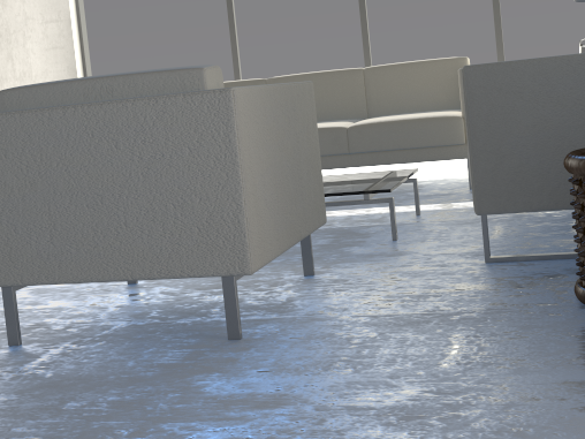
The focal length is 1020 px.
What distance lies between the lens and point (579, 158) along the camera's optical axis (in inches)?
93.4

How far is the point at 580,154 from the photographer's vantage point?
240 centimetres

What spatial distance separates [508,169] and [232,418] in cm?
144

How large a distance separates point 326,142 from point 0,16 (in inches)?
161

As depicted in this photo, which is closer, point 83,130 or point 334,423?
point 334,423

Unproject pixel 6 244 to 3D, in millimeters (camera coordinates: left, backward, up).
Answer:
(717, -2533, -64)

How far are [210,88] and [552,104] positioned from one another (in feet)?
3.46

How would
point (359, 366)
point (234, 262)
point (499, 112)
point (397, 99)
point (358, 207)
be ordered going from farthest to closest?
point (397, 99)
point (358, 207)
point (499, 112)
point (234, 262)
point (359, 366)

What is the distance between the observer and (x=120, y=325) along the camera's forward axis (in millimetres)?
2713

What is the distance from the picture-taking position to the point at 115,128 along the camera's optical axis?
95.0 inches

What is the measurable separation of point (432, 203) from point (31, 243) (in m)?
2.48

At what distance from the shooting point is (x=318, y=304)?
2.74 m

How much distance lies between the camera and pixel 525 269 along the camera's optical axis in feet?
9.67

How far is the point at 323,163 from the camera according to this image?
17.0 feet

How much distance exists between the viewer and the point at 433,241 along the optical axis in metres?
3.58

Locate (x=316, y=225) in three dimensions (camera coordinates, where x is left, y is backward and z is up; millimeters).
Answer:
(-68, -2999, -16)

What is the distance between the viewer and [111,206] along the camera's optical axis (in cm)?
245

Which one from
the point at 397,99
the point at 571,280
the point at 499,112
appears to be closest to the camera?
the point at 571,280

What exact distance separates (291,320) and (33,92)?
2.84 feet

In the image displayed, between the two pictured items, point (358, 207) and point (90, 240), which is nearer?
point (90, 240)

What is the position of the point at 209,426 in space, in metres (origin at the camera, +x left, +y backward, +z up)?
(0.15, -1.82, -0.36)

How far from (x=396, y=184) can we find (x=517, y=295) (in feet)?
3.89
